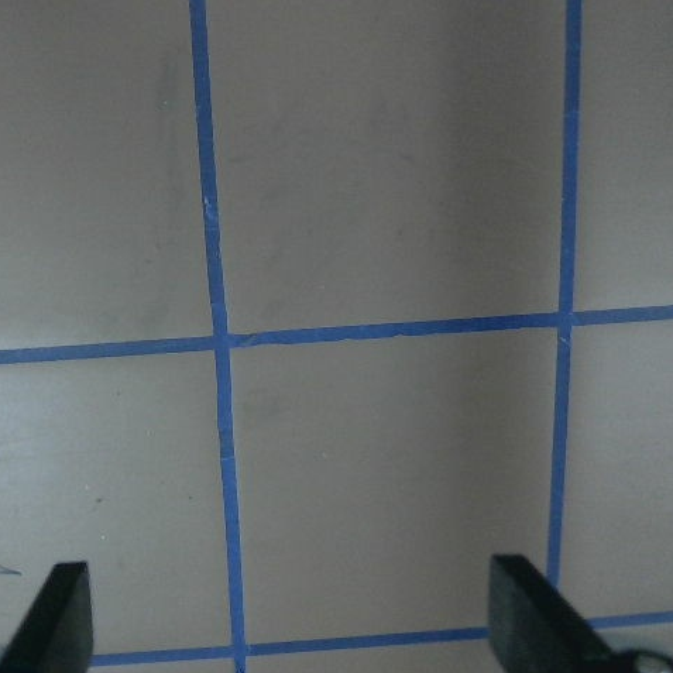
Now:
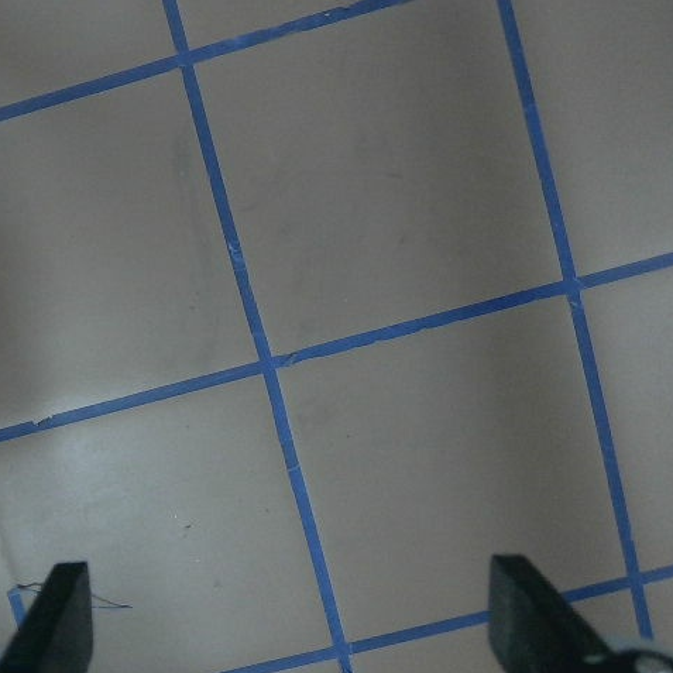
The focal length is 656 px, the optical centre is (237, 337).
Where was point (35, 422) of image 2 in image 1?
out of view
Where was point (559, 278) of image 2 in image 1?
[554, 309]
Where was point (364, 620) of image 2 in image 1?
[269, 624]
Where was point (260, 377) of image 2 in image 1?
[210, 353]
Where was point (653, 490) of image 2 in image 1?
[591, 543]
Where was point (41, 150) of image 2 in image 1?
[0, 34]
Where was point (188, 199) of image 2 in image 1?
[167, 134]
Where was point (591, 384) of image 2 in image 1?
[558, 426]
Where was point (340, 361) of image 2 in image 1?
[302, 353]
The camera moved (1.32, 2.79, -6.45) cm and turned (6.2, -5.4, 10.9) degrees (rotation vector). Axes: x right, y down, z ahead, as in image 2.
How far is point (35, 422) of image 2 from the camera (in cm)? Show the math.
In image 1: out of view, so can't triangulate
Estimated depth ≈ 51.8 cm
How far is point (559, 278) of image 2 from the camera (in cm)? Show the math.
In image 1: (554, 309)
Lens distortion: small
Without the rotation = (554, 309) rotated by (-6.2, 5.4, -10.9) degrees = (627, 312)
Disparity in x = 627 - 559 = 68 px
Pixels from centre = 627 - 237 = 390 px
Depth = (focal length · move right - pixels from centre · move ahead) / disparity = (656 · 1.32 - 390 · (-6.45)) / 68 = (865.92 - (-2515.5)) / 68 = 3381.42 / 68 = 49.7 cm
